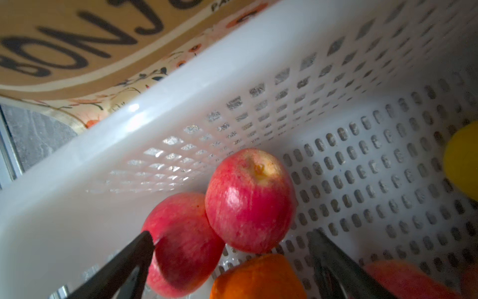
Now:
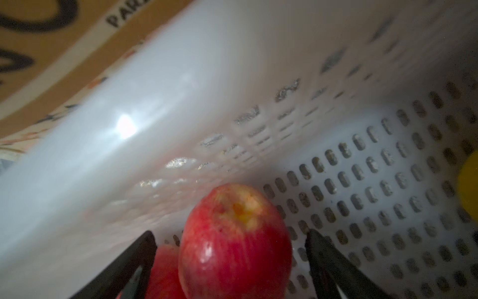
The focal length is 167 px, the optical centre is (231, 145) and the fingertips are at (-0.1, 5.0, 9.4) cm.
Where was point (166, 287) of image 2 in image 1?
[192, 220]
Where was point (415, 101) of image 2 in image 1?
[414, 92]
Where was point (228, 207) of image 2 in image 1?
[250, 165]
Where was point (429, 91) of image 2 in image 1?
[425, 85]
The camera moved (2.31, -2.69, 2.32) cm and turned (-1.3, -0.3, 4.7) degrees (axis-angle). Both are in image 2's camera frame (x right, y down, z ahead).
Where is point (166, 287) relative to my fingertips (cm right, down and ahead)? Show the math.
In image 1: (192, 220)
Lens distortion: small
Without the rotation = (192, 220) rotated by (1.3, 0.3, -4.7) degrees = (199, 218)
Parallax in y = 218 - 287 = -69 px
Pixels from centre = 218 - 145 = 73 px
Depth = (focal length * move down - pixels from centre * move ahead) / parallax = (167 * (-2.69) - 73 * 2.32) / (-69) = (-449.23 - 169.36) / (-69) = -618.59 / (-69) = 9.0 cm
Right of the camera ≈ -3.5 cm
Down from the camera ≈ 7.1 cm
From the fingertips = (right, down, depth) - fingertips = (-3.5, 7.1, 9.0) - (-0.1, 5.0, 9.4) = (-3.4, 2.1, -0.4) cm
Between the fingers? maybe
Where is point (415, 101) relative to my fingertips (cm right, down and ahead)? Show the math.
In image 1: (414, 92)
Lens distortion: small
Without the rotation = (414, 92) rotated by (1.3, 0.3, -4.7) degrees = (412, 72)
Parallax in y = 72 - 101 = -29 px
Pixels from centre = 72 - 145 = -73 px
Depth = (focal length * move down - pixels from centre * move ahead) / parallax = (167 * (-2.69) - (-73) * 2.32) / (-29) = (-449.23 - (-169.36)) / (-29) = -279.87 / (-29) = 9.7 cm
Right of the camera ≈ 10.7 cm
Down from the camera ≈ -2.4 cm
From the fingertips = (right, down, depth) - fingertips = (10.7, -2.4, 9.7) - (-0.1, 5.0, 9.4) = (10.8, -7.4, 0.3) cm
Between the fingers? no
